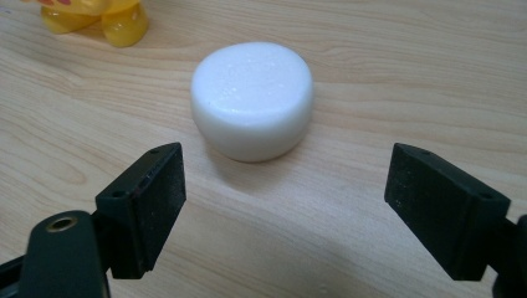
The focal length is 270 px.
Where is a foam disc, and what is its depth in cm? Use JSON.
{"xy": [251, 98], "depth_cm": 12.8}
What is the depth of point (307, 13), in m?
0.23
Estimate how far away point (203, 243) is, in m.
0.13
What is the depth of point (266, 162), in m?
0.15
